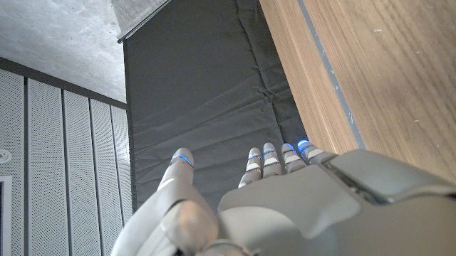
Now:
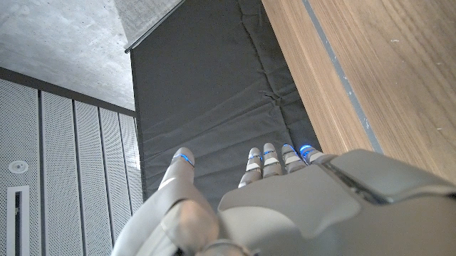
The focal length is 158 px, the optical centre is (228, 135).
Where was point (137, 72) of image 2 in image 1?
[129, 63]
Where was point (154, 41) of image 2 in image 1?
[148, 32]
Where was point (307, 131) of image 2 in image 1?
[297, 129]
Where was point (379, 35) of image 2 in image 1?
[363, 25]
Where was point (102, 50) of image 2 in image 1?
[94, 39]
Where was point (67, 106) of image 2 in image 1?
[55, 95]
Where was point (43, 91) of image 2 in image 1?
[29, 78]
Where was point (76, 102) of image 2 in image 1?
[66, 91]
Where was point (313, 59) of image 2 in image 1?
[303, 54]
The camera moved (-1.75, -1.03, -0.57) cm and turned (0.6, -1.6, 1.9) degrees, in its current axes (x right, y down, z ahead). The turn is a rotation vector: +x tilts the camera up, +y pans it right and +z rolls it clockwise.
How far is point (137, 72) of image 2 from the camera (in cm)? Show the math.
Match in image 1: (129, 63)
Lens distortion: small, but non-square pixels can throw off triangulation
Depth by eye ≈ 102.8 cm
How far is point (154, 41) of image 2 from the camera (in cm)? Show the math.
Match in image 1: (148, 32)
Lens distortion: small, but non-square pixels can throw off triangulation
Depth by eye ≈ 100.2 cm
